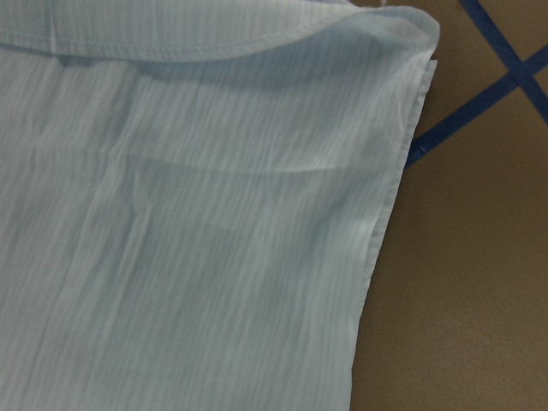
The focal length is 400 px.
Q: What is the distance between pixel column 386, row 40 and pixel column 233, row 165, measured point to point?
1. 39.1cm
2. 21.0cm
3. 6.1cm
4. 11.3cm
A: 4
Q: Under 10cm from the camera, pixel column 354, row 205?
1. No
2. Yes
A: 1
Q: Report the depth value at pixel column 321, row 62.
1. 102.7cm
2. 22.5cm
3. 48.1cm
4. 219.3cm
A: 2
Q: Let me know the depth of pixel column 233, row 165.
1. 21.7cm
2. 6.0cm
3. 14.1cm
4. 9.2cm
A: 1
